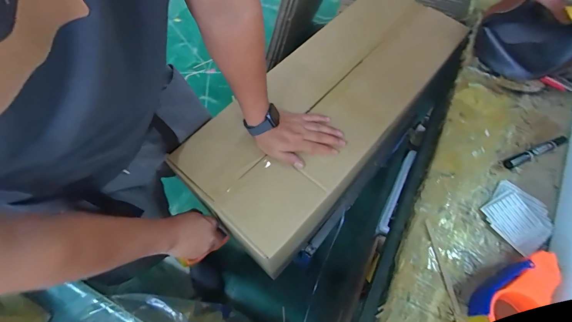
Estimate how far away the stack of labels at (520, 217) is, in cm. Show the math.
Endpoints: (493, 192), (547, 240)
True size ≈ 12.6 cm
Size in pixels = √((547 − 493)² + (240 − 192)²) = 72 px
Focal length ≈ 290 px
Depth = focal length × true size ÷ size in pixels = 290 × 12.6 ÷ 72 = 50.8 cm
